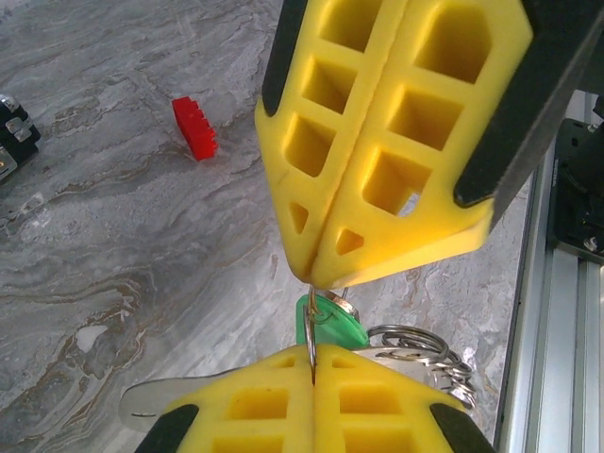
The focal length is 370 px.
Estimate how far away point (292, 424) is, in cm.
5.9
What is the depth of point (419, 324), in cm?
29.4
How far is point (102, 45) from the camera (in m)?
0.484
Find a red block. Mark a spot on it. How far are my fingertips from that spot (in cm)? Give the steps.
Where the fingertips would meet: pixel (311, 366), depth: about 9.3 cm
Red block: pixel (198, 132), depth: about 35.9 cm
Forward = object depth - fingertip depth = 35.9 - 9.3 = 26.6 cm
Right of the fingertips: about -10.6 cm
Down from the fingertips: about -12.7 cm
Straight-line distance = sqrt(forward^2 + right^2 + down^2) = sqrt(26.6^2 + (-10.6)^2 + (-12.7)^2) = 31.3 cm
